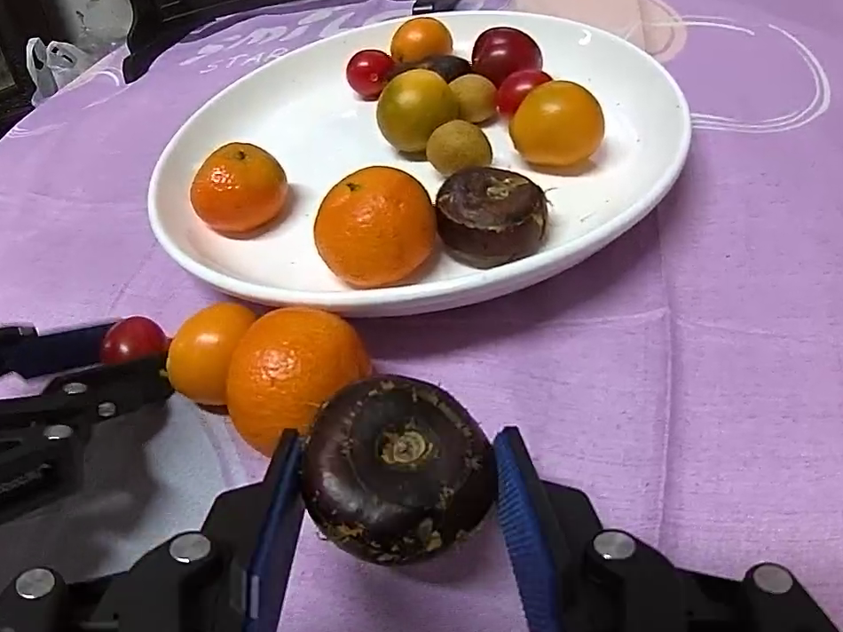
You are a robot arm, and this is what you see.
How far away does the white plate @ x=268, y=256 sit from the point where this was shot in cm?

22.4 centimeters.

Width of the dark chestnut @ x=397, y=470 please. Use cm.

4.0 centimeters.

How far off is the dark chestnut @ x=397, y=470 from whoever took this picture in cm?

10.7 centimeters.

